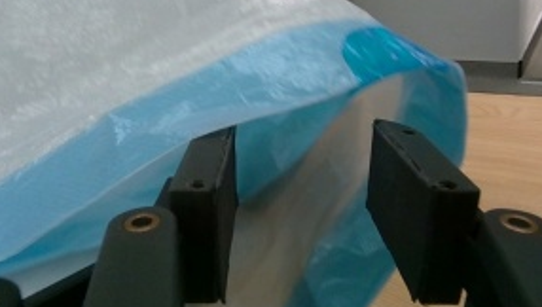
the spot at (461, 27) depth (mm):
1673
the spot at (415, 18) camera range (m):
1.753
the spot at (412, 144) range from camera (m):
0.088
